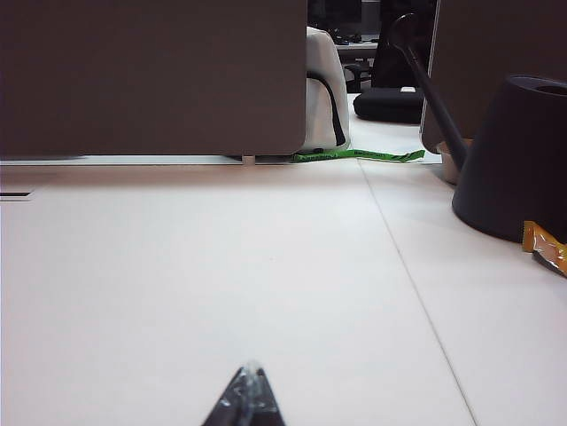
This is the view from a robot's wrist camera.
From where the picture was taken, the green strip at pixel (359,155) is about 0.768 m away.
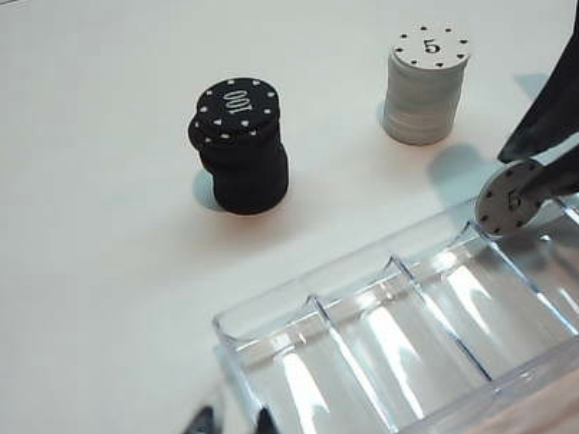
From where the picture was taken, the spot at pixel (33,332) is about 0.286 m away.
